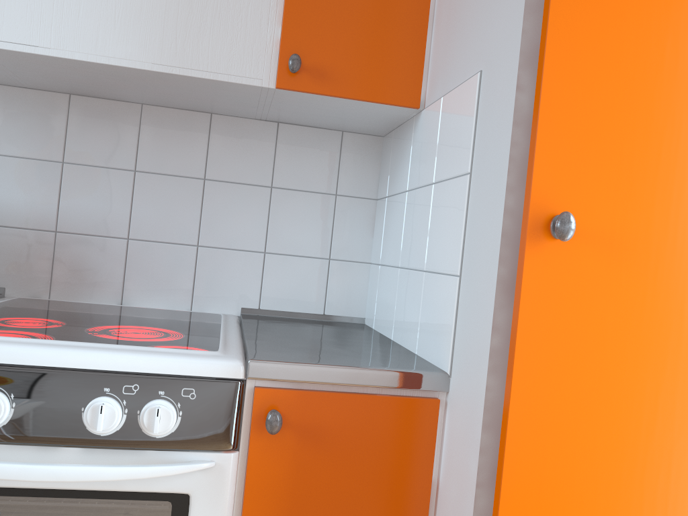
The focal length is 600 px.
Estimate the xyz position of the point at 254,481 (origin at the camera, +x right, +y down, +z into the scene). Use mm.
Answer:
(-123, 394, 1020)

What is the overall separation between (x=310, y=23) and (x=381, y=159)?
1.67 ft

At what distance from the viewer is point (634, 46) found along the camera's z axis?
2.73ft

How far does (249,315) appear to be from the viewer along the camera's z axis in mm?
1648

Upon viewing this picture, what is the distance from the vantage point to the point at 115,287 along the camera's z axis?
1621 mm

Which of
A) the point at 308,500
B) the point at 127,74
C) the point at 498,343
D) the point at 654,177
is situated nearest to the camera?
the point at 654,177

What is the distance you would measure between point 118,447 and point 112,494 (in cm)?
9

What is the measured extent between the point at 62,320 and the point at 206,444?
454 mm

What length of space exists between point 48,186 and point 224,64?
2.07 feet

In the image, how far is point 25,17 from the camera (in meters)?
1.25

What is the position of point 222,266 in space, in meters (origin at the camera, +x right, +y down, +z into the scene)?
(-0.29, 0.04, 1.67)

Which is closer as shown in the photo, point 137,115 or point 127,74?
point 127,74

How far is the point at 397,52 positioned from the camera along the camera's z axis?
4.49 ft

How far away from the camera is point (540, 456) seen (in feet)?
2.71

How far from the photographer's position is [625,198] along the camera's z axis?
83cm

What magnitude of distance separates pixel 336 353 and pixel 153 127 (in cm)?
87

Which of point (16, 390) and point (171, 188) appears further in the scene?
point (171, 188)

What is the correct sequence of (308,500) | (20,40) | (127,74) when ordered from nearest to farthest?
1. (308,500)
2. (20,40)
3. (127,74)

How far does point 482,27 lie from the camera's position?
1.09 meters

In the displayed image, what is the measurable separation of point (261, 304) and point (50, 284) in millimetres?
564

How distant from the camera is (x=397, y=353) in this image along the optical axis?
1238 mm

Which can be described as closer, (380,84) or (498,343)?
(498,343)

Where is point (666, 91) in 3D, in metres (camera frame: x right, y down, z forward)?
(0.48, -0.23, 0.84)
